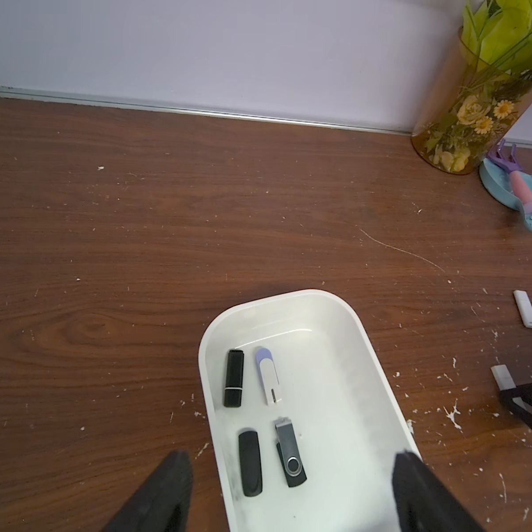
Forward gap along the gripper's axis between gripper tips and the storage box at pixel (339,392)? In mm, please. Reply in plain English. The fingertips would come level with the storage box at pixel (339,392) after a forward move of 185 mm.
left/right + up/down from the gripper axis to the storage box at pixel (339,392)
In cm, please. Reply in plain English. The alignment correction needed for the storage box at pixel (339,392) in the gripper's own frame is 5.1 cm right and 16.7 cm down.
